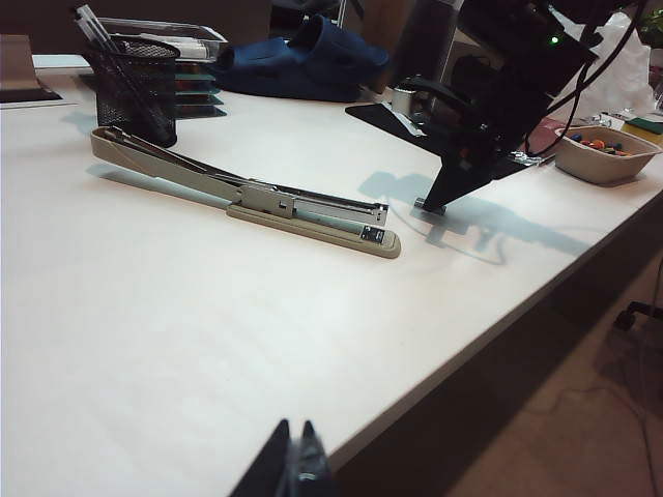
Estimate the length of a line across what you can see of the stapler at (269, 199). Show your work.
True size ≈ 28.9 cm
Edges: (92, 148), (397, 236)
Apparent size = sqrt((397 - 92)^2 + (236 - 148)^2) = 317 px
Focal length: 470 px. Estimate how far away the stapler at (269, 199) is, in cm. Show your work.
Distance = focal length * true size / apparent size = 470 * 28.9 / 317 = 42.8 cm
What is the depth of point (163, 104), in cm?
51.0
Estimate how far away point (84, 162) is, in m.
0.46
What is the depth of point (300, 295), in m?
0.35
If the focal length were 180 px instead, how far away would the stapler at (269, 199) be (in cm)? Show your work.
Distance = focal length * true size / apparent size = 180 * 28.9 / 317 = 16.4 cm
